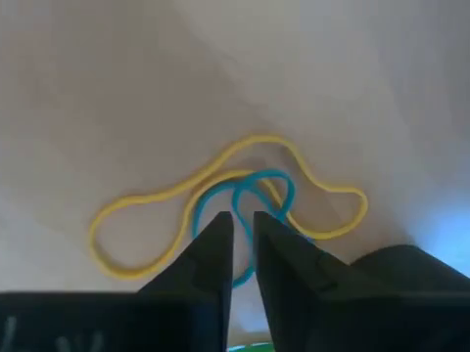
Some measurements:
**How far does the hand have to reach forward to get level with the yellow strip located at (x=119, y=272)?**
The approach depth from the fingertips to the yellow strip located at (x=119, y=272) is about 21 millimeters.

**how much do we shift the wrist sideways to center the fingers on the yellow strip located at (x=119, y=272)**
For the fingers to line up with the yellow strip located at (x=119, y=272), the hand should shift 48 millimeters to the left.

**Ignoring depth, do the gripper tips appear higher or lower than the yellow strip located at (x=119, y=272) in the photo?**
In the photo, the gripper tips appear higher than the yellow strip located at (x=119, y=272).

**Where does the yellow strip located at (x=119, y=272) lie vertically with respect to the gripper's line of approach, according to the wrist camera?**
The vertical component of the yellow strip located at (x=119, y=272)'s offset from the gripper axis, in the wrist image, is 34 millimeters down.

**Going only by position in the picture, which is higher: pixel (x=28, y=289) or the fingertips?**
In the picture, the fingertips appear higher than pixel (x=28, y=289).

